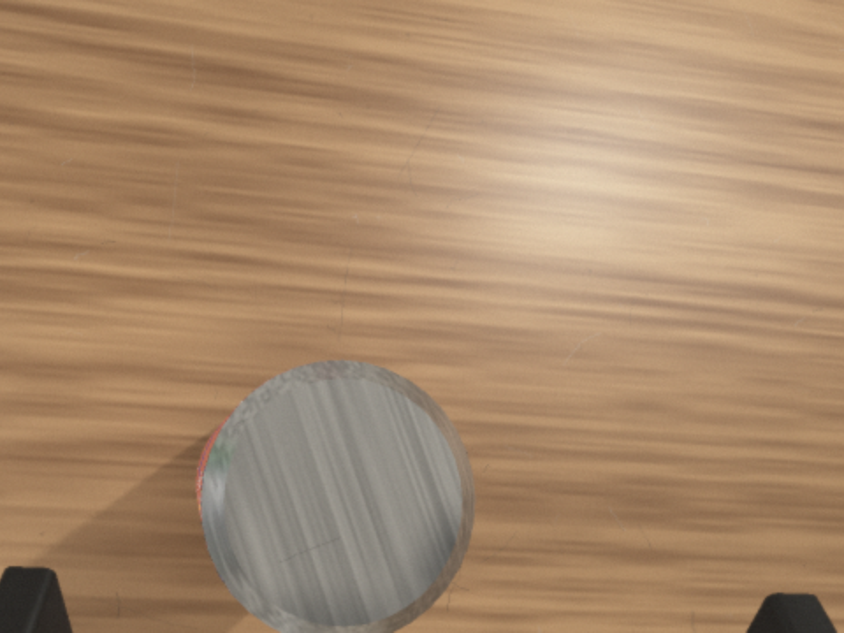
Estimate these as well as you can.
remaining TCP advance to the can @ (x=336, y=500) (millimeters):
44
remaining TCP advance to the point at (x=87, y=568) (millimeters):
106
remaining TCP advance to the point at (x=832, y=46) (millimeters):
297
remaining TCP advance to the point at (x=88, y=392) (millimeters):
147
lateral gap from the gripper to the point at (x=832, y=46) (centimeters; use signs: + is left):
-19.6
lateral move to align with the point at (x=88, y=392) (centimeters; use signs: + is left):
+9.4
